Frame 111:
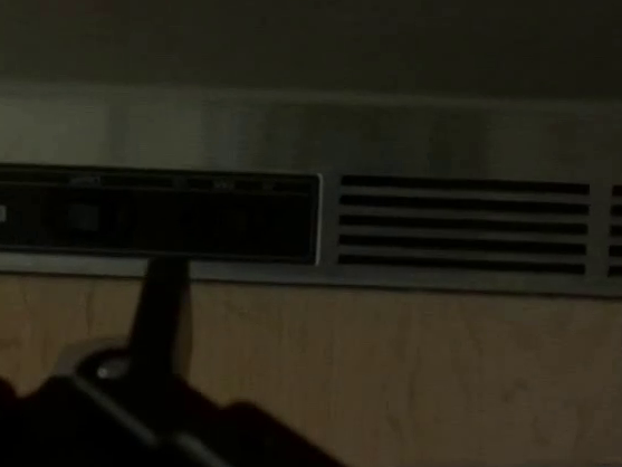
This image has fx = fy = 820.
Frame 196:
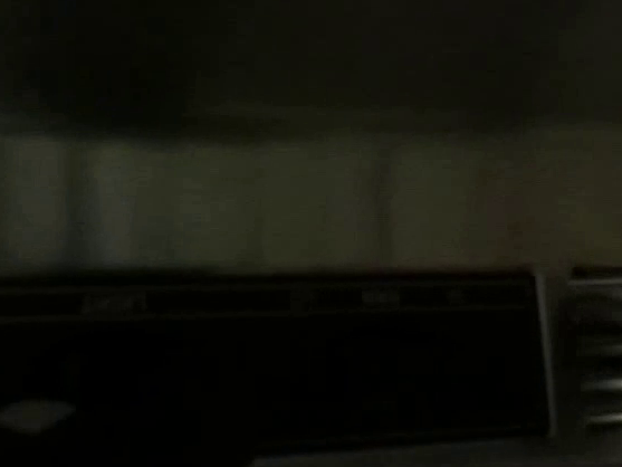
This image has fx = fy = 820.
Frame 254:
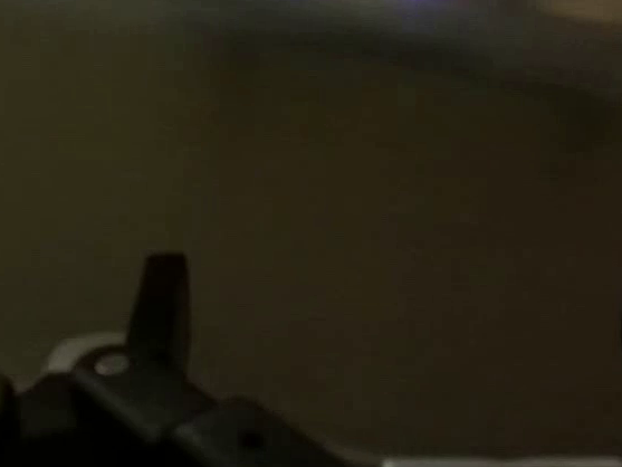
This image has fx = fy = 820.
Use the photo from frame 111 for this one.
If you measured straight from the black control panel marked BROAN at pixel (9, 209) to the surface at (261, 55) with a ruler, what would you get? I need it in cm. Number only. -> 10.1
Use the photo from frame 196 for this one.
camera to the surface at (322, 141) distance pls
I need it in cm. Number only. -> 14.4
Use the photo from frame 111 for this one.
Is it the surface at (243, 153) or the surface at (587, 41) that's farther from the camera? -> surface at (243, 153)
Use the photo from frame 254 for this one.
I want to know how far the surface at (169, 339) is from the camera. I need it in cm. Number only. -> 12.6
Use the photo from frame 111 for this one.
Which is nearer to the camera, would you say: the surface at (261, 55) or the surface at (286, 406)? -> surface at (261, 55)
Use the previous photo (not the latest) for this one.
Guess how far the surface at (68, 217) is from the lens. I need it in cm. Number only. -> 12.9
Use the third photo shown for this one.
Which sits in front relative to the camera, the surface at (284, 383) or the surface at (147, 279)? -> surface at (147, 279)
